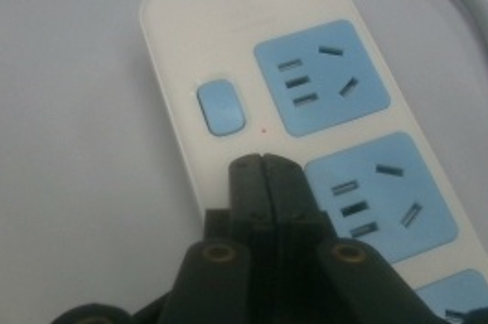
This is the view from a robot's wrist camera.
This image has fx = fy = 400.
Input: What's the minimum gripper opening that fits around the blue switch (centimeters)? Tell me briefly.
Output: The blue switch measures 1.1 centimetres across.
